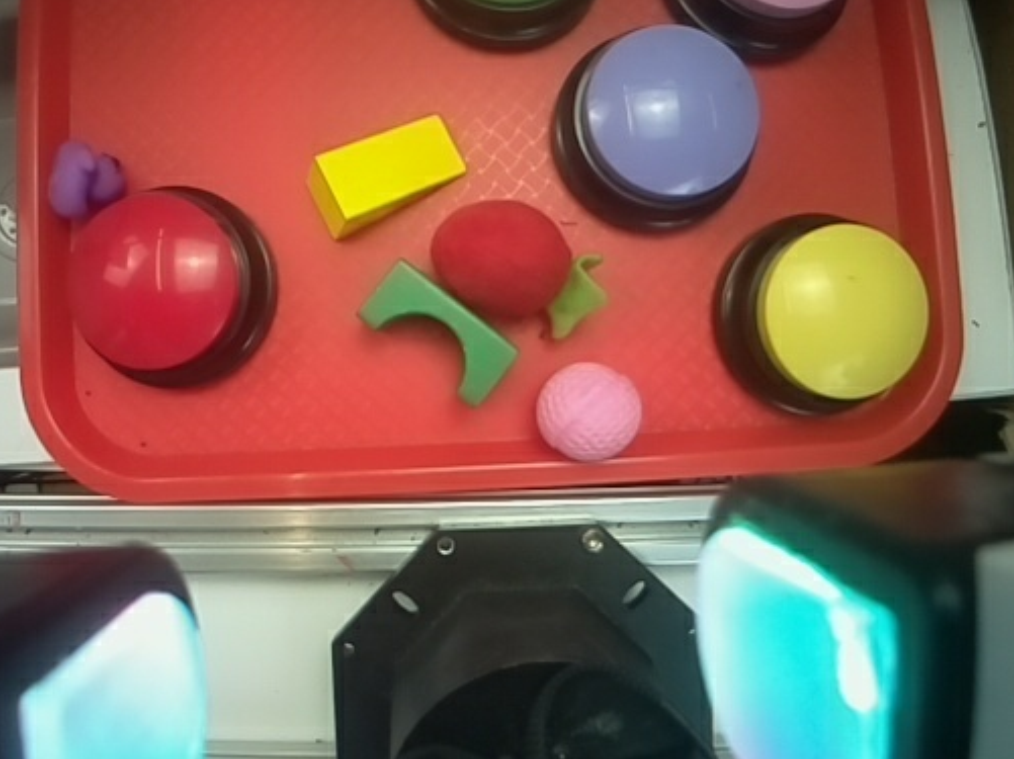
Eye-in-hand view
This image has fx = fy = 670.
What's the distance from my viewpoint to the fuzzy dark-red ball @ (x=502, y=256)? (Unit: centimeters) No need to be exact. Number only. 26
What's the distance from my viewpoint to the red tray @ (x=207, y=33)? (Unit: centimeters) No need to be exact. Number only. 29
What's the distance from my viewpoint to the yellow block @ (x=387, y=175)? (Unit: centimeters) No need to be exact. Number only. 28
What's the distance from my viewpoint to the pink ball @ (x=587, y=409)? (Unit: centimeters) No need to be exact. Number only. 26
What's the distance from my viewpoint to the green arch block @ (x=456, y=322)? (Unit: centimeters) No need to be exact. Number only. 26
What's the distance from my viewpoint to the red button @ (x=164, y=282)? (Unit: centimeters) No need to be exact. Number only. 26
